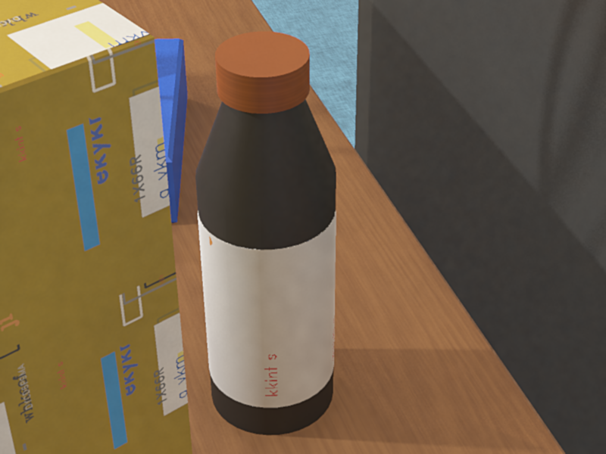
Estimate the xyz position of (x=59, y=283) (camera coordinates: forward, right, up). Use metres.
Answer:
(0.277, -0.057, -0.013)

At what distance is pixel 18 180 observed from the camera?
25.5 cm

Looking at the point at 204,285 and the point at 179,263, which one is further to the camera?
the point at 179,263

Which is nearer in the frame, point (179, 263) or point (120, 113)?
point (120, 113)

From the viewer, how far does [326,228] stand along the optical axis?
15.76 inches

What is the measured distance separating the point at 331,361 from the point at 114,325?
162 mm

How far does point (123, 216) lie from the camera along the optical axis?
28.0cm

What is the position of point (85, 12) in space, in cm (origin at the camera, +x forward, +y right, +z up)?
(26.8, -4.9, 4.9)

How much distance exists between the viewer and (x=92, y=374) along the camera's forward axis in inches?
11.77

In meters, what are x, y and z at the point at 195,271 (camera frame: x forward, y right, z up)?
(0.523, -0.048, -0.020)

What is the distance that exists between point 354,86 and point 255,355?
1.84 meters

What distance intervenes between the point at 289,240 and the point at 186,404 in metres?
0.08

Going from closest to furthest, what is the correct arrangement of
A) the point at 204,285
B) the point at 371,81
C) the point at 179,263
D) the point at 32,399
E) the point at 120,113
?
the point at 120,113, the point at 32,399, the point at 204,285, the point at 179,263, the point at 371,81

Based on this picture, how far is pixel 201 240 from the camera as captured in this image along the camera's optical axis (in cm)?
40.8

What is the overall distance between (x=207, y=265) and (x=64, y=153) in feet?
0.51

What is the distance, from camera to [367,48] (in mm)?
954

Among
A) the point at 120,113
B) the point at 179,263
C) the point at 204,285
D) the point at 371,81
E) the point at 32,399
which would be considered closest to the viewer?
the point at 120,113

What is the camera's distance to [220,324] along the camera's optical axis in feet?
1.38

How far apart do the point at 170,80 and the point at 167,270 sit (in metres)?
0.30

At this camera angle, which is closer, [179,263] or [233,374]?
[233,374]

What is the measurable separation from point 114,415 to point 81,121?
91mm

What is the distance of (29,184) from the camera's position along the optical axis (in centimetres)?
25.7

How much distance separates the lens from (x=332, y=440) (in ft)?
1.45
